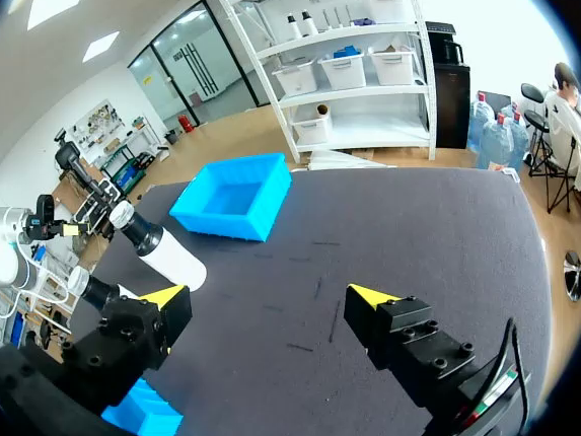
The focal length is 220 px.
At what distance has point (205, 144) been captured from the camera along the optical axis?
306.5 centimetres

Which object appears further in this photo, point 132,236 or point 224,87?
point 224,87

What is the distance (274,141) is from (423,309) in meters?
2.418

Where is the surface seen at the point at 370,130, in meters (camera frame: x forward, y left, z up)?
(1.523, -0.645, 0.691)

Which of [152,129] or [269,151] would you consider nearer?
[269,151]

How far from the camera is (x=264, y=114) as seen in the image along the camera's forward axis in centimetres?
304.4

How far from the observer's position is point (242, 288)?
0.327 meters

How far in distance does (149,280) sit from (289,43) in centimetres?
146.7

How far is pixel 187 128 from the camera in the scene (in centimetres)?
387.7

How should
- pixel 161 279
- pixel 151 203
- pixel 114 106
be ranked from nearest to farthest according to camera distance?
1. pixel 161 279
2. pixel 151 203
3. pixel 114 106

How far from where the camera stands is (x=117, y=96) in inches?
113.83

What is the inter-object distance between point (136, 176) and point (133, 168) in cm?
19.4

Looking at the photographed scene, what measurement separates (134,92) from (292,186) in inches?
207.64

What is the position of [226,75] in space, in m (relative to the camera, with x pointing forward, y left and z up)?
(2.998, 1.069, 2.473)

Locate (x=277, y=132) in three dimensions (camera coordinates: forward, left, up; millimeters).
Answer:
(2437, 150, 1031)

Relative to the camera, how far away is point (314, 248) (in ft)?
1.094

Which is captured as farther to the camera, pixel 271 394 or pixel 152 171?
pixel 152 171

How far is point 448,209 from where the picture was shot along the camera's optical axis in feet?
0.948

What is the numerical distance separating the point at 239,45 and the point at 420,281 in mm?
3702

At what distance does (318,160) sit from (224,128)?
2391 mm

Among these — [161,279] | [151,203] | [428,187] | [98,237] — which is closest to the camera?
[428,187]

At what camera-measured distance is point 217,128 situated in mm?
3390

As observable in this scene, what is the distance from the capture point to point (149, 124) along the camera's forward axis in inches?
141.82
